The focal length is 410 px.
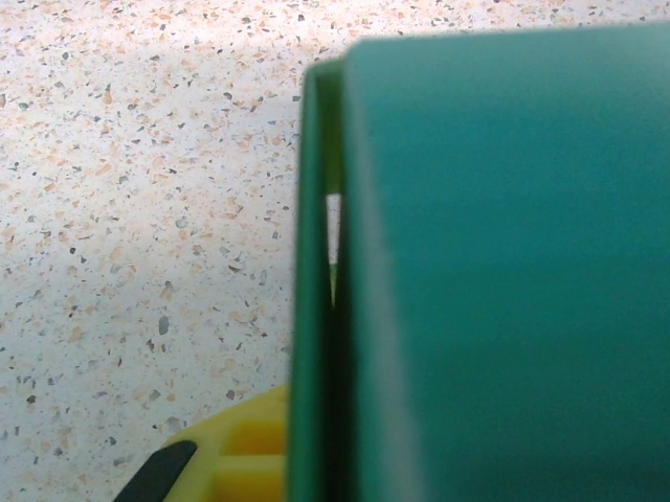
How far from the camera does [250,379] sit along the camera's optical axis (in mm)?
117

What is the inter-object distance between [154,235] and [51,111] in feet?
0.227

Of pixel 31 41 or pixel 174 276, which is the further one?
pixel 31 41

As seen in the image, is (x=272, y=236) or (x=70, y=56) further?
(x=70, y=56)

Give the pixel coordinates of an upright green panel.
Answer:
(503, 263)

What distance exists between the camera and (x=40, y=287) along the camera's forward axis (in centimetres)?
12.7

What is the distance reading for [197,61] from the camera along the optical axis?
0.158 metres

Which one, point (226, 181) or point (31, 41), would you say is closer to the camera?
point (226, 181)

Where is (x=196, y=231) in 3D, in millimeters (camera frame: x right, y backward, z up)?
(-45, -133, 6)

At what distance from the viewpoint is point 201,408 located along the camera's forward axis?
0.114 metres

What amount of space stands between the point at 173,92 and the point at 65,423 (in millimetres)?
116

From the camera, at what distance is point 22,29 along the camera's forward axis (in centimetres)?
16.5

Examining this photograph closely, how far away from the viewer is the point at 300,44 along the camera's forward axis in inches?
6.29

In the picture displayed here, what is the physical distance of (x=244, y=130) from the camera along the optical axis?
14.6 cm

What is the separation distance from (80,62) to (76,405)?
12.9 cm

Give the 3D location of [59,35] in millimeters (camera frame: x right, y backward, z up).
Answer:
(-112, -164, 88)

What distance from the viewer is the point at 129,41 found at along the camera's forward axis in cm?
16.2
